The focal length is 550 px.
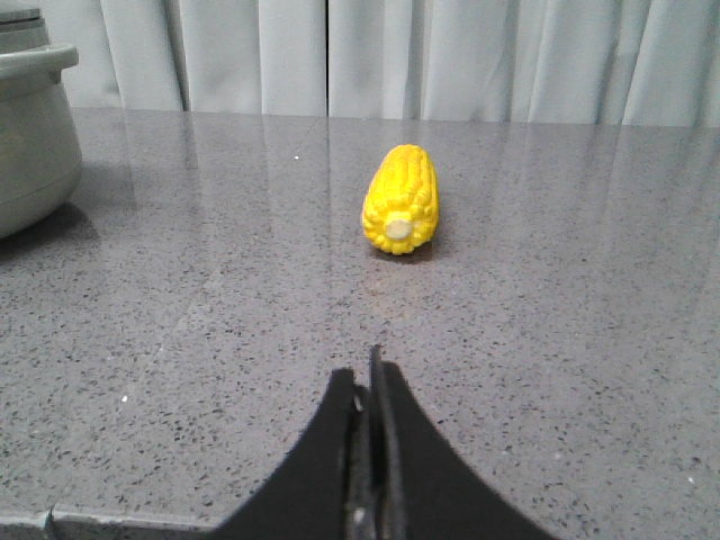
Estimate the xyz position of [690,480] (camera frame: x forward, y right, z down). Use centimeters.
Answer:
(20.4, 12.2, 8.2)

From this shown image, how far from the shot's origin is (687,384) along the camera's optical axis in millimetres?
253

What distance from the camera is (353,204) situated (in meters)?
0.458

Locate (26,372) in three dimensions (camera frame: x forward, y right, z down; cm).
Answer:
(25.6, -15.1, 5.3)

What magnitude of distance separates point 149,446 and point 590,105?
0.690 metres

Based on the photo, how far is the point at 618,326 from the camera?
295mm

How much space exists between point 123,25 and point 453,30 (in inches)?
16.55

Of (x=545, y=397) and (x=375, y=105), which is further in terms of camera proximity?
(x=375, y=105)

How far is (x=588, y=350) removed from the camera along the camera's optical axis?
0.275 metres

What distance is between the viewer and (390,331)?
0.947ft

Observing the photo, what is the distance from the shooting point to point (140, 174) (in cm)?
51.8

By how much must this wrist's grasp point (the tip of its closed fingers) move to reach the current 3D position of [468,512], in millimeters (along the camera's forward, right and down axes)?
(-51, 10, -2)

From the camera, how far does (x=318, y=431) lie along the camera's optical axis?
0.087 m

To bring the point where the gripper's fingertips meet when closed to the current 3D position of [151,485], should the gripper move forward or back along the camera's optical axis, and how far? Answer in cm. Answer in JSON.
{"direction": "forward", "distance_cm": 8.3}

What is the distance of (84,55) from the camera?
742 mm

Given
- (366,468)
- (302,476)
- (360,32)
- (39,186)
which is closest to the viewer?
(302,476)

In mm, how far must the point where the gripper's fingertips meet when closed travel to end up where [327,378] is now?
140

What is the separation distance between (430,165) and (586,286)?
0.150 metres

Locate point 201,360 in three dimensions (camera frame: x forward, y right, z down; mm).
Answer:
(265, -74, 49)

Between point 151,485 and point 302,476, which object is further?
point 151,485

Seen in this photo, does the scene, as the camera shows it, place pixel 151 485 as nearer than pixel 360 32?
Yes

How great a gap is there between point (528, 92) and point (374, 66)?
204 millimetres

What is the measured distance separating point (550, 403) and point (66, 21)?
0.760 m

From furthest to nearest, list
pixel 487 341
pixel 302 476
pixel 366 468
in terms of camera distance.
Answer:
pixel 487 341, pixel 366 468, pixel 302 476

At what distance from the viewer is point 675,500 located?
0.196m

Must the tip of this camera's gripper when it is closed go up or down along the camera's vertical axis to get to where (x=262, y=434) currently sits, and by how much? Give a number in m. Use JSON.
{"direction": "down", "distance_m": 0.039}

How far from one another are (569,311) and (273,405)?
0.173 m
